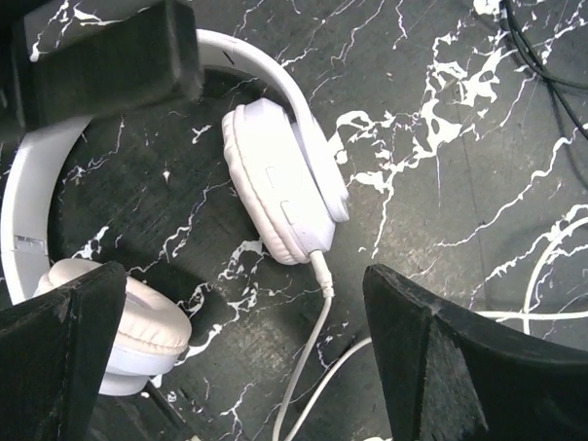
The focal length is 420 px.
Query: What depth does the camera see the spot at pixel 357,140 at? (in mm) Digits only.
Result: 266
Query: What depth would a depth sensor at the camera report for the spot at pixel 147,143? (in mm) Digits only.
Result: 273
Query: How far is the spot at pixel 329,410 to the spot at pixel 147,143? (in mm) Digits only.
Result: 204
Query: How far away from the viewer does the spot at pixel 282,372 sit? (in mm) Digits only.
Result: 259
